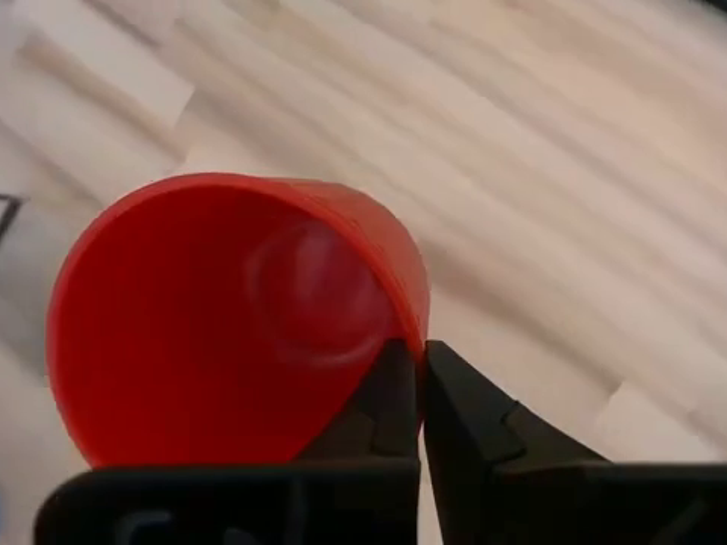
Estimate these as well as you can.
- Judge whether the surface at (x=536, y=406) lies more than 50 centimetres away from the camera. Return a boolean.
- false
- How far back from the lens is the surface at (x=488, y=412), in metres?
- about 0.071 metres
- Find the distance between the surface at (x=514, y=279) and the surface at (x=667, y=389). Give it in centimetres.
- about 13.4 centimetres
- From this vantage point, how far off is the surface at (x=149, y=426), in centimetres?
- about 12.7 centimetres
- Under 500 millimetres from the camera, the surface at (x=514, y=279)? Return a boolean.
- true
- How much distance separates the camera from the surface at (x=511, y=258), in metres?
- about 0.369 metres
